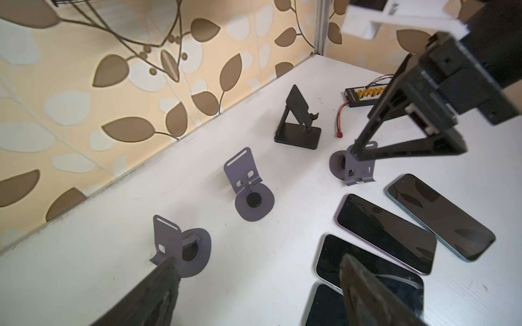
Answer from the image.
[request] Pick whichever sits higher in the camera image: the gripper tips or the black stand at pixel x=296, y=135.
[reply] The black stand at pixel x=296, y=135.
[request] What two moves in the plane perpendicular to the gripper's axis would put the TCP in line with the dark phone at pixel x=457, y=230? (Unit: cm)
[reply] 33.2 cm to the right, then 14.3 cm down.
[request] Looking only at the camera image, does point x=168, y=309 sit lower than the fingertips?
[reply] Yes.
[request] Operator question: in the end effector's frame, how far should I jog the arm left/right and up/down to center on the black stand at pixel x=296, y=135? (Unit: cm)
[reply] 10.1 cm to the right, then 6.9 cm down.
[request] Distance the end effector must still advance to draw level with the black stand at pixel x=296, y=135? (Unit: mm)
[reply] 404 mm.
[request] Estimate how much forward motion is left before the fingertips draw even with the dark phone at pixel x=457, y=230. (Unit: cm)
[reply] 15.9 cm.
